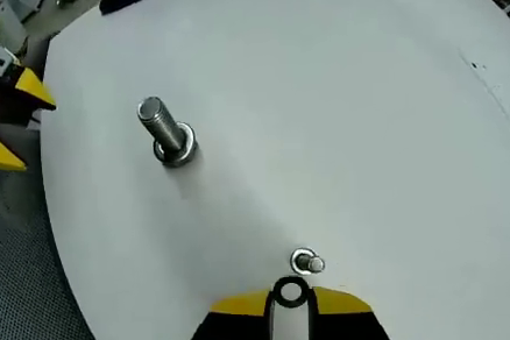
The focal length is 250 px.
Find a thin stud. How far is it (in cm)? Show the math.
Pixel: (304, 262)
Edge pixels: (290, 261), (324, 261)
Span in the image = 324 - 290 = 34 px
Real span ≈ 2.6 cm
Distance = focal length × real span / span in the image = 250 × 2.6 / 34 = 19.1 cm
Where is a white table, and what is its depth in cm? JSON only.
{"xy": [358, 78], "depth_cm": 23.4}
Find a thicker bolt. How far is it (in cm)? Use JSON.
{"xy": [169, 130], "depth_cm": 15.7}
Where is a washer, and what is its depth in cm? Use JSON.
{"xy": [291, 292], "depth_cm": 17.1}
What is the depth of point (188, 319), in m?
0.162
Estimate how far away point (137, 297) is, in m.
0.163
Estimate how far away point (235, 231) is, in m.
0.185
